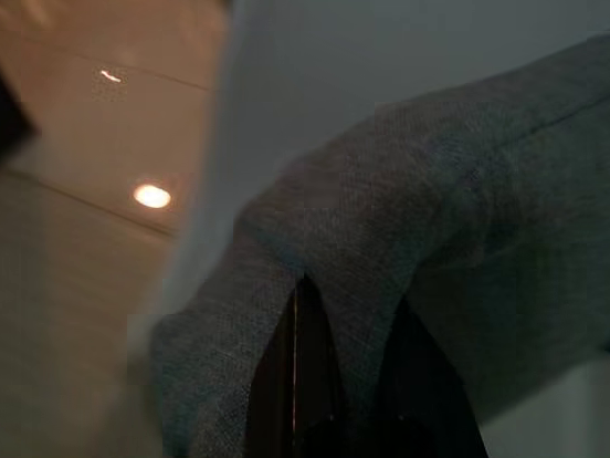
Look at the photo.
Input: Find the depth of the point at (x=177, y=341). I need it in inches.
Output: Around 4.9 in.
Input: The point at (x=274, y=225) — depth? I need it in inches.
Output: It's roughly 4.4 in from the lens.
Input: If I'm looking through this camera, how far away is the point at (x=73, y=281)? I need it in inches.
Output: About 33.0 in from the camera.
Input: Along the optical axis, what's the offset from the point at (x=557, y=218) to the point at (x=114, y=287)? I need it in inches.
Output: 28.3 in farther.
Input: Find the distance between the point at (x=277, y=330) and the camera. I need it in inches.
Output: Its depth is about 3.5 in.
Input: What depth does the camera see the point at (x=349, y=249) at? I need it in inches.
Output: Somewhere near 3.7 in.
Input: How far does the point at (x=73, y=281) sit from the point at (x=114, y=287)? I need it in inches.
Output: 3.1 in or so.
